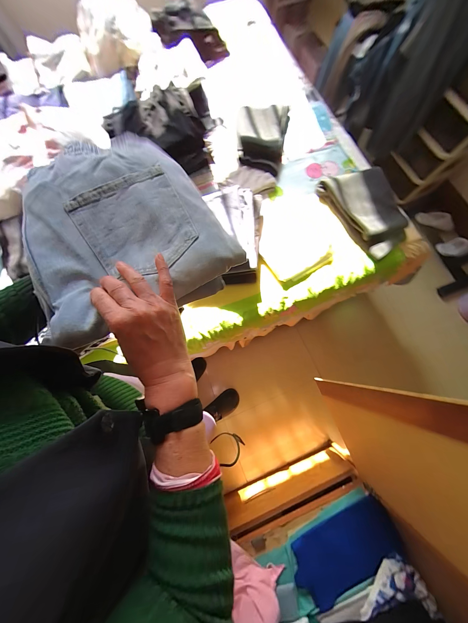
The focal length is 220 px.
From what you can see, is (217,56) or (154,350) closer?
(154,350)

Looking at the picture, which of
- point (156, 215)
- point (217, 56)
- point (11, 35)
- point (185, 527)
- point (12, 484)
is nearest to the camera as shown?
point (12, 484)

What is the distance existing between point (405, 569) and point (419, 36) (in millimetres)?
2037

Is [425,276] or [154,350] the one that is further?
[425,276]

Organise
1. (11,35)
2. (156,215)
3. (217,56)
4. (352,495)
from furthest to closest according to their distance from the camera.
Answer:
(11,35) → (217,56) → (352,495) → (156,215)

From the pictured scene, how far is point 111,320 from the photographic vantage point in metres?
0.237

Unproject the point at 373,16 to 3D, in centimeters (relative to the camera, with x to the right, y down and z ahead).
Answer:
(63.2, -133.4, 100.8)

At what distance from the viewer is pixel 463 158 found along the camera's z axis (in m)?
1.307

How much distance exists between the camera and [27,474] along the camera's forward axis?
0.463 ft

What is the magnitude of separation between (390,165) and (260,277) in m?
1.301

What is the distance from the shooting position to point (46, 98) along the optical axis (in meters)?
1.067

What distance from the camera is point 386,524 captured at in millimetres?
828

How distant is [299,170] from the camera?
39.86 inches

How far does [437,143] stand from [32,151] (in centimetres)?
190.0

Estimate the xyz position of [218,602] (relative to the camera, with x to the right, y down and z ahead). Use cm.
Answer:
(-1.3, 25.5, 19.5)

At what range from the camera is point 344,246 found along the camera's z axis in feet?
3.007

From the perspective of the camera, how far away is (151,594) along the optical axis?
18.6 centimetres

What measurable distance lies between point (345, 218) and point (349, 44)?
1.021m

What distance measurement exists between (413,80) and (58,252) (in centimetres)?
166.4

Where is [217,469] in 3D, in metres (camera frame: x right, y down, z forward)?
(-0.018, 0.175, 0.246)

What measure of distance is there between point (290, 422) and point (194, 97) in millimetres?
1710

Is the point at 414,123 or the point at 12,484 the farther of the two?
the point at 414,123

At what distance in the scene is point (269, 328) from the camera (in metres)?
1.114
